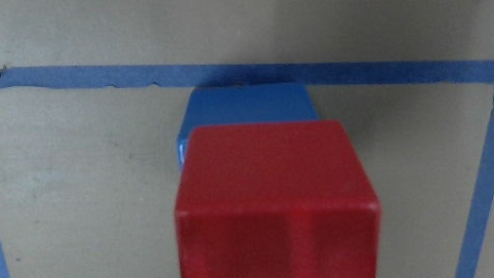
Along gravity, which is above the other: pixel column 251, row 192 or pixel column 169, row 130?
pixel column 251, row 192
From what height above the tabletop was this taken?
19.3 centimeters
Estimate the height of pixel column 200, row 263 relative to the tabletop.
9.8 centimeters
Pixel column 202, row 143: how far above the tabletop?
6.2 centimeters
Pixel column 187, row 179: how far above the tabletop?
8.3 centimeters
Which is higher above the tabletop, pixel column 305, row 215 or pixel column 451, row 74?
pixel column 305, row 215
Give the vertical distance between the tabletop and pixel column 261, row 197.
9.3 centimeters
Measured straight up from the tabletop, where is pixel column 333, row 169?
8.1 centimeters
